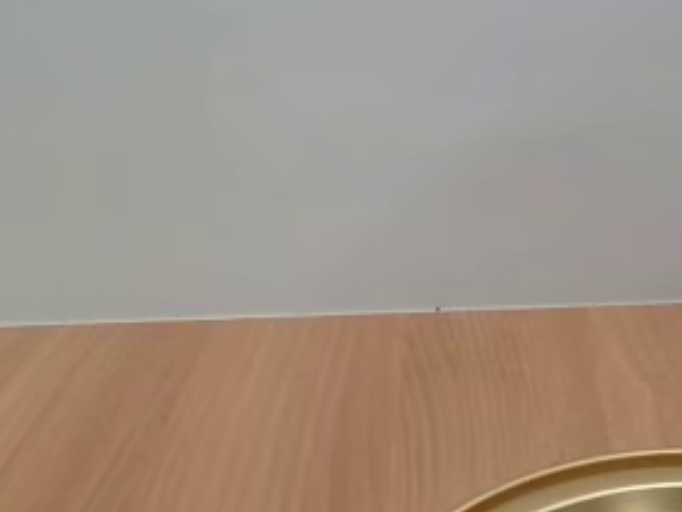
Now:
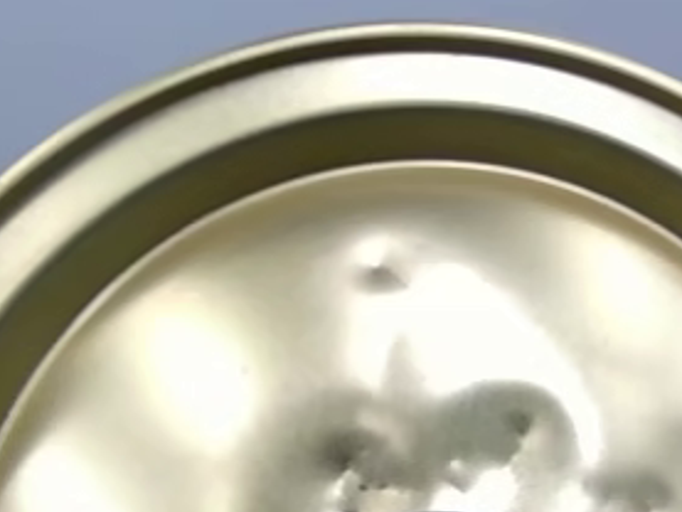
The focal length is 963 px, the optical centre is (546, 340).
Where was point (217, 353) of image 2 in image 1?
out of view
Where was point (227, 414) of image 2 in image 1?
out of view
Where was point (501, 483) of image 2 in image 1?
out of view
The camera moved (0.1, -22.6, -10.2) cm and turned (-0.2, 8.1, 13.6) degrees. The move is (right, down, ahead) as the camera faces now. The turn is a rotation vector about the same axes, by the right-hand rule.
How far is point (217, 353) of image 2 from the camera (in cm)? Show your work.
Same point in image 1: out of view, so can't triangulate
Estimated depth: about 14.4 cm
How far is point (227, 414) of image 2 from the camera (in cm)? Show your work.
Same point in image 1: out of view, so can't triangulate
Estimated depth: about 14.2 cm
